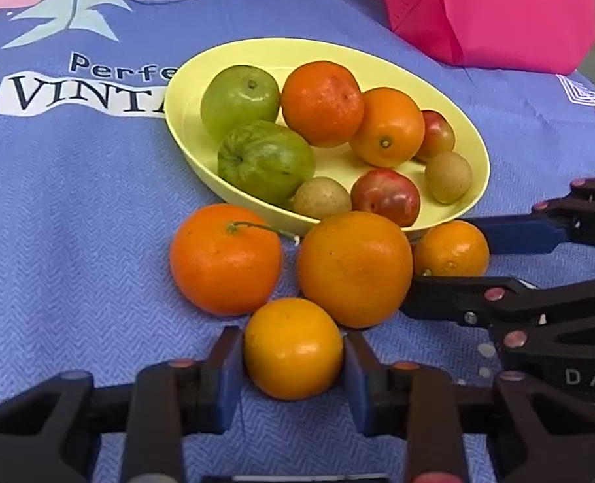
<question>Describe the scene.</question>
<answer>A pale yellow dish of mixed green, orange, red and brown fruits sits on blue fabric with printed lettering. More orange fruits lie in front of it, and one of them is between the dark jaws of a gripper at the bottom. Another dark gripper or arm reaches in from the right.</answer>
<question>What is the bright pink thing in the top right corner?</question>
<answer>Something like a pink bag or cloth.</answer>
<question>what depth is the small orange at (x=293, y=347) at
Answer in mm.</question>
<answer>141 mm</answer>
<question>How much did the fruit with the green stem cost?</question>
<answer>I can't tell its price from the photo.</answer>
